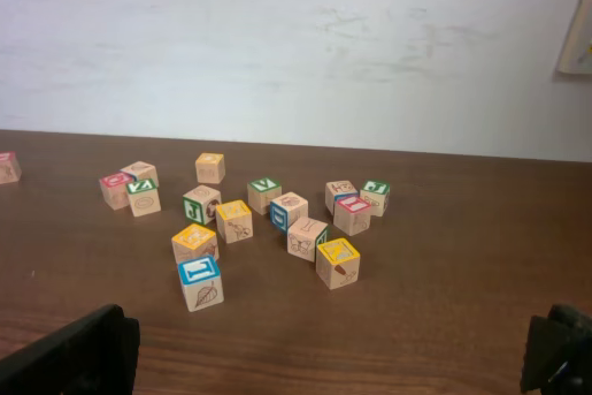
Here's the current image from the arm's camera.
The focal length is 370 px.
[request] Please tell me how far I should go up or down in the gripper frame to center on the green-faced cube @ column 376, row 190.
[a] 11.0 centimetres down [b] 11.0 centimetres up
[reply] [a] 11.0 centimetres down
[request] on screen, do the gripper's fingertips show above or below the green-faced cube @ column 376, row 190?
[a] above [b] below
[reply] [b] below
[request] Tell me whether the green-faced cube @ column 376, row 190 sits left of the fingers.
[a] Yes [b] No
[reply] [b] No
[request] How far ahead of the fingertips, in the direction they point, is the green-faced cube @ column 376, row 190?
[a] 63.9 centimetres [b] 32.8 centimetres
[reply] [b] 32.8 centimetres
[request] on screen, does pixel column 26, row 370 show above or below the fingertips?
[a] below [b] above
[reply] [a] below
